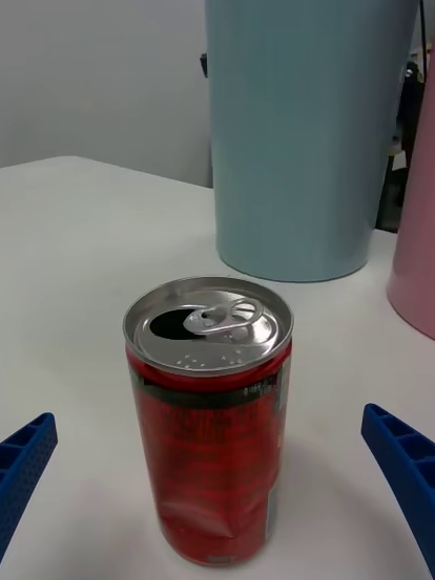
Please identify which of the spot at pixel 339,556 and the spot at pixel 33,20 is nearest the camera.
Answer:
The spot at pixel 339,556 is closest.
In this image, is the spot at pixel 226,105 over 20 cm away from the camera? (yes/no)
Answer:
yes
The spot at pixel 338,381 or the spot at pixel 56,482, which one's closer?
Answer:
Pretty sure it's the spot at pixel 56,482.
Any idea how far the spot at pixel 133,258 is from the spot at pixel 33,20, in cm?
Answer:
Just about 119.3 cm.
